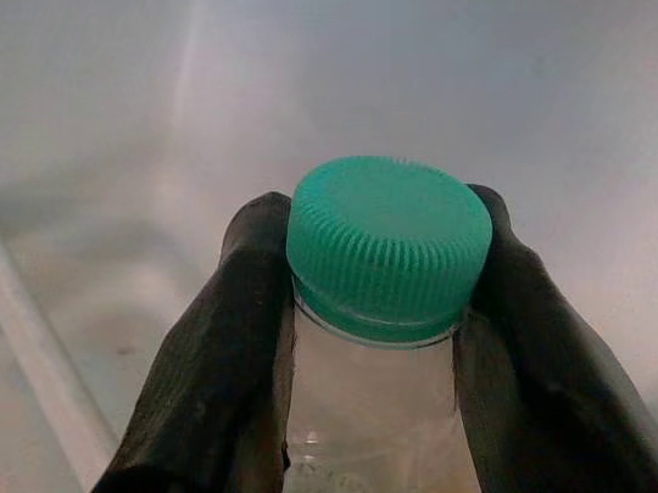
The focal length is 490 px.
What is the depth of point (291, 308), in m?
0.072
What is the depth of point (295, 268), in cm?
7.2
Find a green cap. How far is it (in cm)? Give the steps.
Position in the image: (388, 235)
Edge pixels: (288, 233), (481, 267)
Apparent size = √((481 − 288)² + (267 − 233)²) = 196 px
True size ≈ 2.9 cm
Depth = focal length × true size ÷ apparent size = 490 × 2.9 ÷ 196 = 7.2 cm
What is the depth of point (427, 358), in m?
0.076
